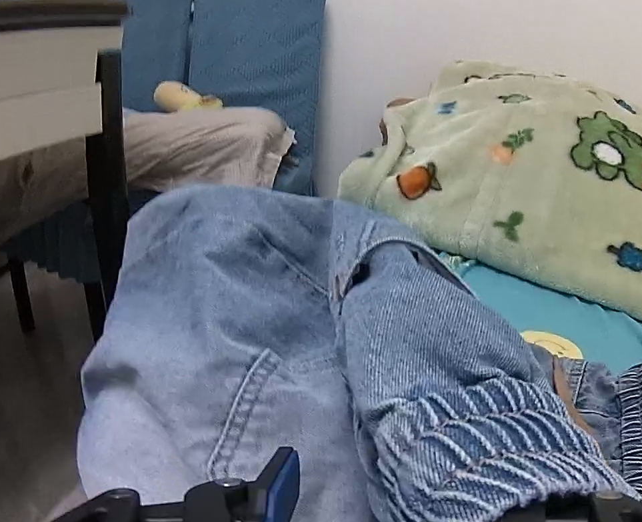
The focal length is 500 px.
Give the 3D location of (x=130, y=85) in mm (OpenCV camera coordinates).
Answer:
(-487, -463, 1151)

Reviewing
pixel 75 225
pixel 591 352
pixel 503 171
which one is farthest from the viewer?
pixel 75 225

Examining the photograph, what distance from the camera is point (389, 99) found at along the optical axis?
1.141 meters

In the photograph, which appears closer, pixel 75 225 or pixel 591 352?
pixel 591 352

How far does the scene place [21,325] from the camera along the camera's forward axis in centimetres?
114.3

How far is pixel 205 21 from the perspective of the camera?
1.112 m

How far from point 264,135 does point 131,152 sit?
24.2 cm

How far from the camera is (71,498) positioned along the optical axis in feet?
2.201

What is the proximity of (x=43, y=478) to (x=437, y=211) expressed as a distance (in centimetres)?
76.7

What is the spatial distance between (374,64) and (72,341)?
0.988m

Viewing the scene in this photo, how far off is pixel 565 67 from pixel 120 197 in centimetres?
96.1

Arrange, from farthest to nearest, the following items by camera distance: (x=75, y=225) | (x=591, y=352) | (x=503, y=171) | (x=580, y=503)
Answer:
(x=75, y=225), (x=503, y=171), (x=591, y=352), (x=580, y=503)

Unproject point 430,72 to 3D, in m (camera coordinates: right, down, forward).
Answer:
(0.244, -0.451, 1.090)

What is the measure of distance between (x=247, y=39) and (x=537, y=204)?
2.757 ft

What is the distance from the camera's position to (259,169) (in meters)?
0.819

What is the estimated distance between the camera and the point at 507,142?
0.632 metres

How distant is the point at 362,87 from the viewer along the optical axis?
3.777ft

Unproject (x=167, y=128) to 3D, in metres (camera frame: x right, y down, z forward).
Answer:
(-0.277, -0.247, 0.851)

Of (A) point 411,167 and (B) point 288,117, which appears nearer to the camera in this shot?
(A) point 411,167

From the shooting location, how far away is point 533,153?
0.609 metres

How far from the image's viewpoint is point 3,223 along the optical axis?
89.8cm

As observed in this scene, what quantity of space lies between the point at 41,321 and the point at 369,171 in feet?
3.408
